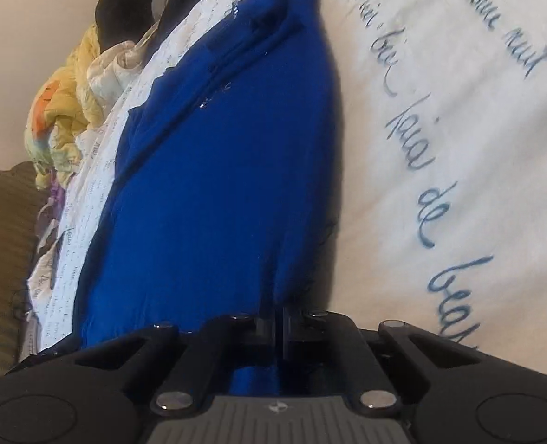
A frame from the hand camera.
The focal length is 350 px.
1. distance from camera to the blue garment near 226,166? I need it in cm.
24.5 centimetres
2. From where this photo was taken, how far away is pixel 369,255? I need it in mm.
138 millimetres
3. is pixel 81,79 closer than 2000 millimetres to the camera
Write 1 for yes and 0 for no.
1
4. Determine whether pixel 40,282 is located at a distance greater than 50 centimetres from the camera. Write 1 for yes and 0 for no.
1
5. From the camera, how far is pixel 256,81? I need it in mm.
262 millimetres
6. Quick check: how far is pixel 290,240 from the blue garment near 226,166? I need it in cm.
10.4 centimetres
